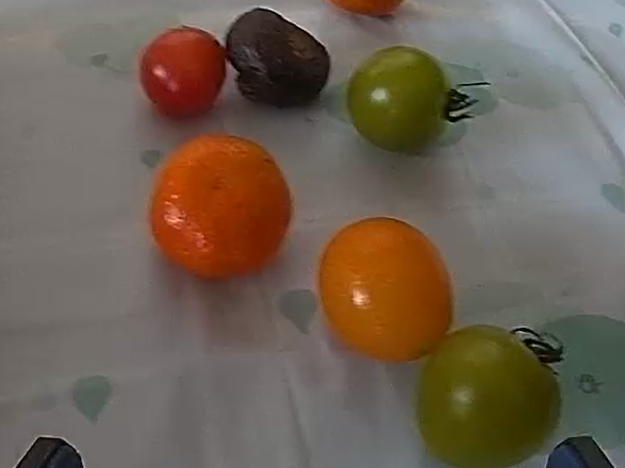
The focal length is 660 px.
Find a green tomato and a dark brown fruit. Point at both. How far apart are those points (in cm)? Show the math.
Green tomato: pixel (483, 390), depth: about 15.0 cm
Dark brown fruit: pixel (277, 60), depth: about 21.3 cm
Offset across the image: about 11.2 cm
Depth offset = 21.3 - 15.0 = 6.3 cm
Total distance = sqrt(offset across the image^2 + depth offset^2) = sqrt(11.2^2 + 6.3^2) = 12.9 cm
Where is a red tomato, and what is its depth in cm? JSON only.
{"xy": [182, 64], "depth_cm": 20.9}
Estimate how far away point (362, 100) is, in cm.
20.8
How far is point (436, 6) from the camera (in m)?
0.281
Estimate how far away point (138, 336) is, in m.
0.179
